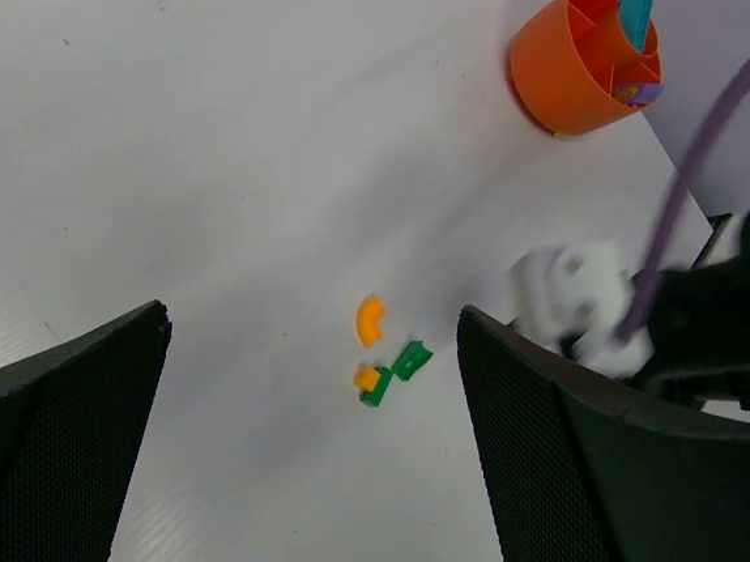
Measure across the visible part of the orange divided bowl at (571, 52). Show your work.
Physical span ~ 13.8 cm
Edge pixels: (544, 9), (628, 114)
Span in pixels = sqrt((628 - 544)**2 + (114 - 9)**2) = 134 px
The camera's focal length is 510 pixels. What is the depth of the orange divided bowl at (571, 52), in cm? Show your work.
Depth = focal length * physical span / span in pixels = 510 * 13.8 / 134 = 52.5 cm
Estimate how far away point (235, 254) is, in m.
0.393
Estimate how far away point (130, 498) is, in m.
0.327
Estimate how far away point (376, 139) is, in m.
0.476
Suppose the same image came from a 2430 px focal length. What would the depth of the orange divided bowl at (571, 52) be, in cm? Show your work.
Depth = focal length * physical span / span in pixels = 2430 * 13.8 / 134 = 250.3 cm
